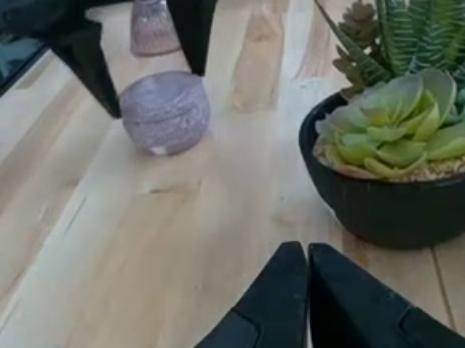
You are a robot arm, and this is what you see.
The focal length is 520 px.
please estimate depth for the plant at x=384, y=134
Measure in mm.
~221mm

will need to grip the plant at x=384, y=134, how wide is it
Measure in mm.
~59mm

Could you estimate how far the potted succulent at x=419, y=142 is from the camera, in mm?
~220mm

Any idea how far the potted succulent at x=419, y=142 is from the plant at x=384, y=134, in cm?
~1.5cm

